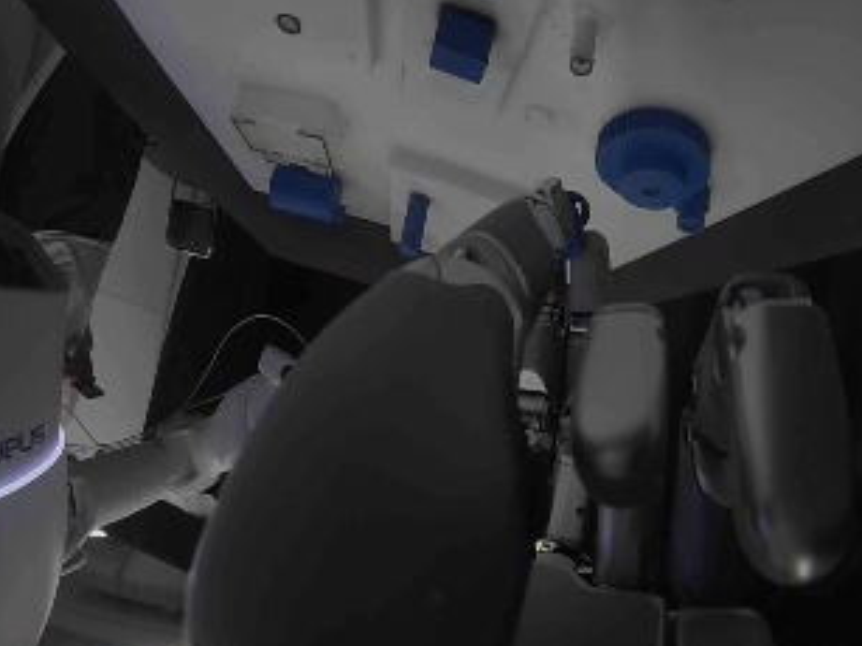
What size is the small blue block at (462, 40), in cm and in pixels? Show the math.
Physical size ≈ 2.0 cm
Edges: (454, 73), (469, 13)
Size in the image = sqrt((469 - 454)^2 + (73 - 13)^2) = 62 px
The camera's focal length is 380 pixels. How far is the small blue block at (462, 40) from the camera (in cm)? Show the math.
Distance from the camera = focal length * physical size / size in the image = 380 * 2.0 / 62 = 12.3 cm
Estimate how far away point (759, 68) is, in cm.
11.2
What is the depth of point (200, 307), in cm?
154.7
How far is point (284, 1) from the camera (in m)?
0.134
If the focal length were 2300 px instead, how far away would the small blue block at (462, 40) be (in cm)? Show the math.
Distance from the camera = focal length * physical size / size in the image = 2300 * 2.0 / 62 = 74.2 cm
